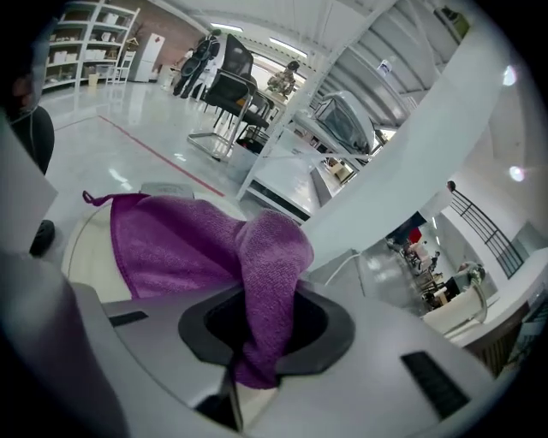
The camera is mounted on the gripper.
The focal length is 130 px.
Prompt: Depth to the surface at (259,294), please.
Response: Somewhere near 7.6cm.

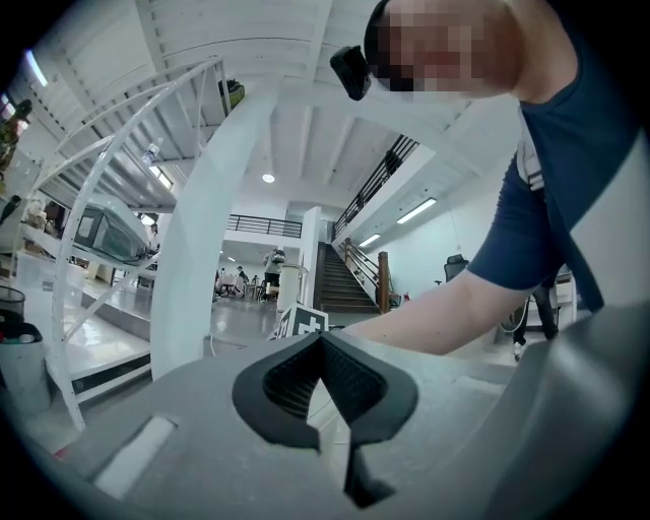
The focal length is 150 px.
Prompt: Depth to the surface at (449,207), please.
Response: Somewhere near 267.0cm.

